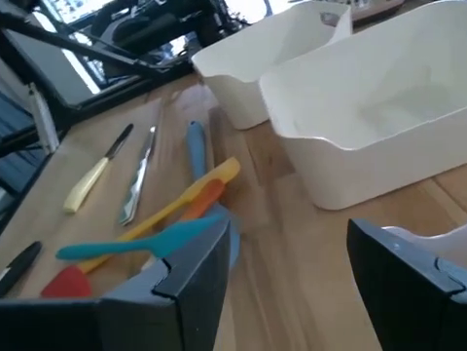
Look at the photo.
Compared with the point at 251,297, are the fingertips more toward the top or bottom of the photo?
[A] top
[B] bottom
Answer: [A] top
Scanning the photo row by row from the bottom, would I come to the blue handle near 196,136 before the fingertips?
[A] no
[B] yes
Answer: [A] no
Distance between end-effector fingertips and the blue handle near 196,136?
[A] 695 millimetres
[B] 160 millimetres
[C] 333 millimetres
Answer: [C] 333 millimetres
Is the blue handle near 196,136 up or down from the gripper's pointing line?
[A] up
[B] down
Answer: [B] down
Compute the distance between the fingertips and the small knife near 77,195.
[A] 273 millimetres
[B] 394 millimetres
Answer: [B] 394 millimetres
